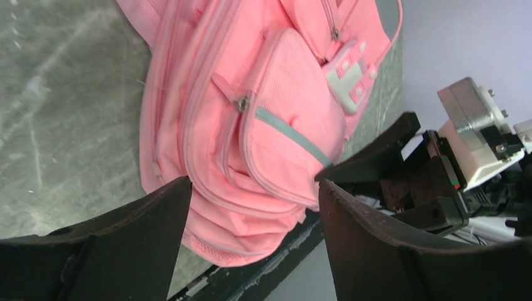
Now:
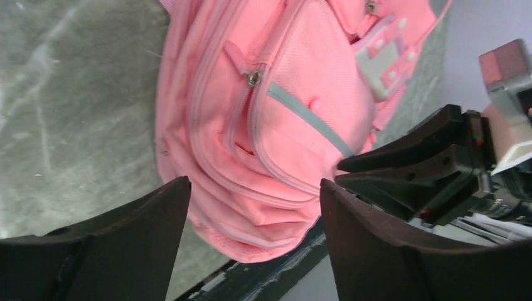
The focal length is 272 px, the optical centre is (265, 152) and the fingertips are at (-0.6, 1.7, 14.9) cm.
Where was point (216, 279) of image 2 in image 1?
[199, 284]
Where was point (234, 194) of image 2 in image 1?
[220, 208]
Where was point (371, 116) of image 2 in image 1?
[343, 129]
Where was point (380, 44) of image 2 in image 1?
[346, 65]
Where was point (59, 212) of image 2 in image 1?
[50, 225]
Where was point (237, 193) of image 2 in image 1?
[223, 207]
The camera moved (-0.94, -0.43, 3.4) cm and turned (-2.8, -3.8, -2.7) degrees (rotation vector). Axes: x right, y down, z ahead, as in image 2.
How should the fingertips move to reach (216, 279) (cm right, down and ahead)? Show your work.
Same point in image 1: (199, 284)
Lens distortion: small
With the camera's turn undone = (199, 284) rotated by (2.8, 3.8, 2.7) degrees = (213, 264)
Parallax in y = 264 − 279 = -15 px
Pixels from centre = 264 − 152 = 112 px
Depth = (focal length × move down − pixels from centre × move ahead) ÷ parallax = (272 × (-0.43) − 112 × 3.4) ÷ (-15) = (-116.96 − 380.8) ÷ (-15) = -497.76 ÷ (-15) = 33.2 cm
Right of the camera ≈ -6.1 cm
Down from the camera ≈ 15.7 cm
Offset = (right, down, depth) − fingertips = (-6.1, 15.7, 33.2) − (-0.6, 1.7, 14.9) = (-5.5, 14.0, 18.3) cm
Between the fingers? no
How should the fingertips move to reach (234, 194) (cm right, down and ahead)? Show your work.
Same point in image 1: (220, 208)
Lens distortion: small
With the camera's turn undone = (220, 208) rotated by (2.8, 3.8, 2.7) degrees = (236, 192)
Parallax in x = 236 − 234 = 2 px, too small to triangulate
Depth ≈ 24.1 cm
Right of the camera = (x − centre x) × depth ÷ focal length = (234 − 265) × 24.1 ÷ 272 = -2.7 cm
Down from the camera = (y − centre y) × depth ÷ focal length = (194 − 152) × 24.1 ÷ 272 = 3.7 cm
Offset = (right, down, depth) − fingertips = (-2.7, 3.7, 24.1) − (-0.6, 1.7, 14.9) = (-2.1, 2.0, 9.2) cm
Between the fingers? no
